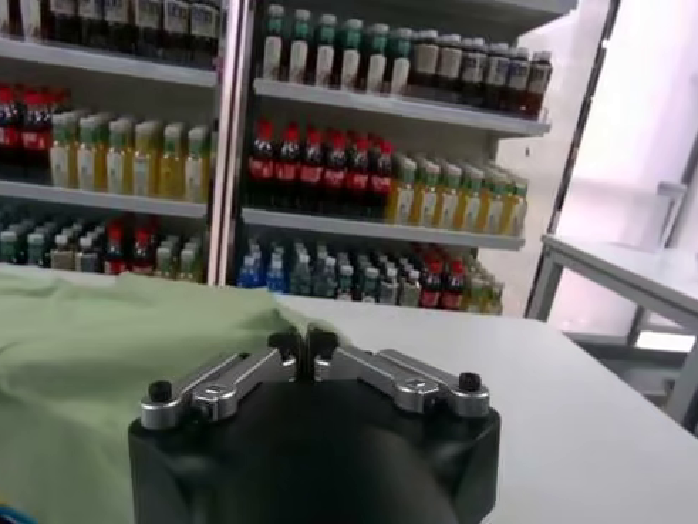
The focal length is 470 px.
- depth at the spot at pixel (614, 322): 240.2 cm
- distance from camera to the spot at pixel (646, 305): 100.9 cm
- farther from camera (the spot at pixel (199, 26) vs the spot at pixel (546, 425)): The spot at pixel (199, 26)
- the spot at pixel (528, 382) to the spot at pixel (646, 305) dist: 69.5 cm
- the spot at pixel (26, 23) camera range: 115.1 cm
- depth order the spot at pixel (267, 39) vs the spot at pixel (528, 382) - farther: The spot at pixel (267, 39)
